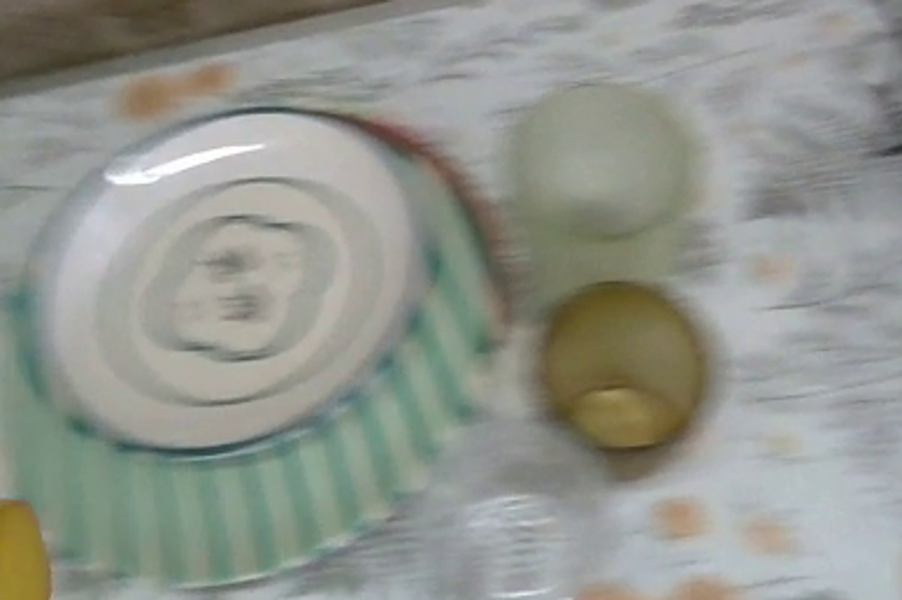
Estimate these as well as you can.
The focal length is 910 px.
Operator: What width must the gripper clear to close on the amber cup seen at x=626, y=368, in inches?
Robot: ~2.6 inches
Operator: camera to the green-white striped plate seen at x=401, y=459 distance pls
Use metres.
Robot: ~0.402 metres
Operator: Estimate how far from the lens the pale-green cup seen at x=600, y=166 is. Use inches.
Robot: ~14.6 inches
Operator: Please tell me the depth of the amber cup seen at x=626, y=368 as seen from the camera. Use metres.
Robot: ~0.353 metres
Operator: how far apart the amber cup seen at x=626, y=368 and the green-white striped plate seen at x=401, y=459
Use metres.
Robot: ~0.115 metres
